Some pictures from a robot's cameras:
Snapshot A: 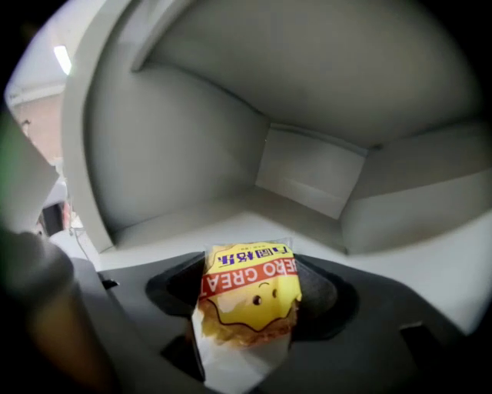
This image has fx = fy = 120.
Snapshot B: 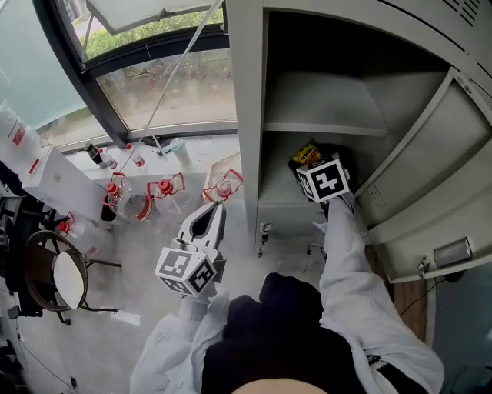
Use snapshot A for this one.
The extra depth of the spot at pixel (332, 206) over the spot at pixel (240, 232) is 11.8 centimeters.
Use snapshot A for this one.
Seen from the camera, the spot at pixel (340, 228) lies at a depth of 24.2 centimeters.
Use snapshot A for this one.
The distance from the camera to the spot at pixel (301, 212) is 29.7 centimeters.
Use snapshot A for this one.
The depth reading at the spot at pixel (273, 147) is 35.1 centimeters.
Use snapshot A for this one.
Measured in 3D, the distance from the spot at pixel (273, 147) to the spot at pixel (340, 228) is 30.5 centimeters.
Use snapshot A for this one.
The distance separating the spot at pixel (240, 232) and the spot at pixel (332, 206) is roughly 28.8 centimeters.
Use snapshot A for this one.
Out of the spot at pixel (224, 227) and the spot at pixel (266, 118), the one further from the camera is the spot at pixel (266, 118).
